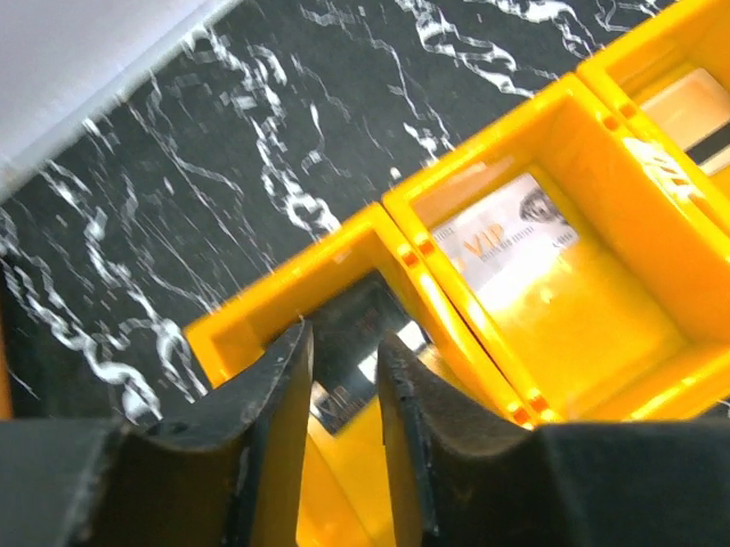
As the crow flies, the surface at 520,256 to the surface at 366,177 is 114 millimetres.
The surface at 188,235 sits 343 millimetres from the camera.
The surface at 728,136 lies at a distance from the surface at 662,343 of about 139 millimetres.
